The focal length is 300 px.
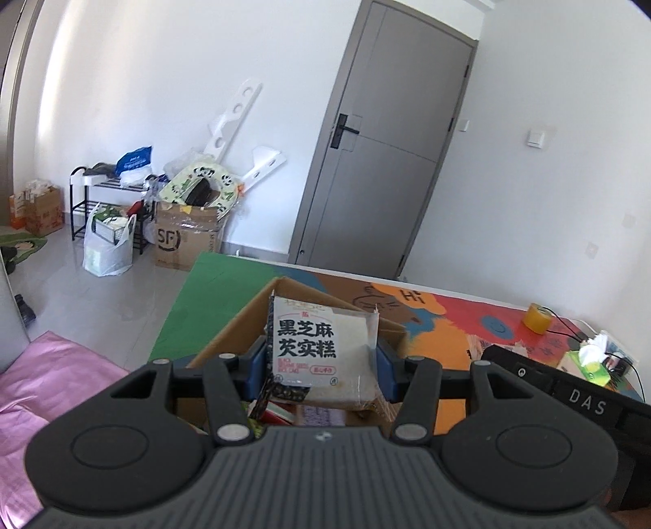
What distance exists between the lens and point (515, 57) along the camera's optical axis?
1146 mm

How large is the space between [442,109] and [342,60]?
750 millimetres

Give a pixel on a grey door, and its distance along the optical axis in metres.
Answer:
(391, 155), 1.870 metres

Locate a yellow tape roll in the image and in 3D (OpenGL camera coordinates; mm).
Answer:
(537, 320), at (545, -122, -624)

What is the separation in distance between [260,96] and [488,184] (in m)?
1.41

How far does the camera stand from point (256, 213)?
1928 mm

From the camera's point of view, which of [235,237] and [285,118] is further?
[235,237]

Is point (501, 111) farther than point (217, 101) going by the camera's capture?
No

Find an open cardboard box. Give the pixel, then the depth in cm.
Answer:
(248,318), 27.1 cm

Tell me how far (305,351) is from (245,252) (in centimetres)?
199.1

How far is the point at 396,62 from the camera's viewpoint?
5.131ft

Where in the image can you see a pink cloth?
(53, 387)

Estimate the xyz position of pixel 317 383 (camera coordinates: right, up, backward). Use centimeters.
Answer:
(-0.2, -4.7, -12.1)

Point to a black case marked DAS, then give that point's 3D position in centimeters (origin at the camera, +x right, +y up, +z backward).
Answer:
[570, 391], at (10.9, -5.3, -9.3)

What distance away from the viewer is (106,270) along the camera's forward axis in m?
1.41

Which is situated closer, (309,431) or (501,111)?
(309,431)

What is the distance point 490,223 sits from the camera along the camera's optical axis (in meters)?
1.39

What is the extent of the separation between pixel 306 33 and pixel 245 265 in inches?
66.21

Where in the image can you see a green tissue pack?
(586, 362)

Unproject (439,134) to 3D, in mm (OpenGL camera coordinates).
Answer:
(798, 946, -1827)

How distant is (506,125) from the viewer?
1.28 m

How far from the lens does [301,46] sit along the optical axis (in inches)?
57.41

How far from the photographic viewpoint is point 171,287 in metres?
1.55
